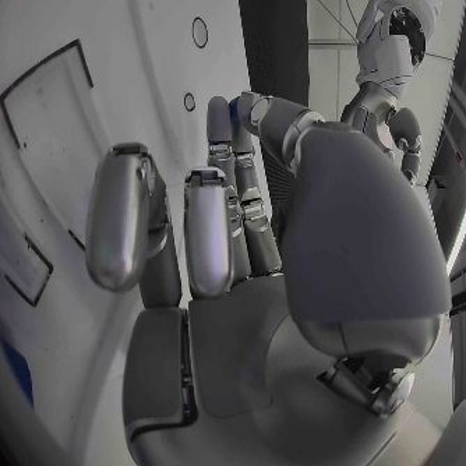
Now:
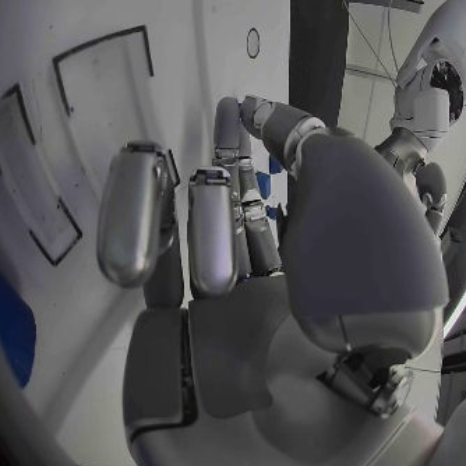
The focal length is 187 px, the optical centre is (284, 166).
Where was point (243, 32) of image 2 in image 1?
[187, 24]
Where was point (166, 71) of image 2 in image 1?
[111, 82]
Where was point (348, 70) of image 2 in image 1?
[312, 44]
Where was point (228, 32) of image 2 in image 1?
[170, 28]
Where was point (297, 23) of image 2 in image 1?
[248, 4]
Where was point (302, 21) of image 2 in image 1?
[252, 2]
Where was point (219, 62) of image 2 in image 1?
[165, 59]
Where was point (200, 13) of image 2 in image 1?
[137, 15]
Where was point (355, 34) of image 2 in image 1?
[314, 6]
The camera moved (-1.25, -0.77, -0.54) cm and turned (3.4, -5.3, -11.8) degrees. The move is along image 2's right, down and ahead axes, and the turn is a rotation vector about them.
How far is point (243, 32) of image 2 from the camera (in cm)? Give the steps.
Match in image 1: (187, 24)
Lens distortion: too large to triangulate
Depth ~ 14.1 cm
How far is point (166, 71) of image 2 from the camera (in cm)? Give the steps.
Match in image 1: (111, 82)
Lens distortion: too large to triangulate
Depth ~ 8.8 cm
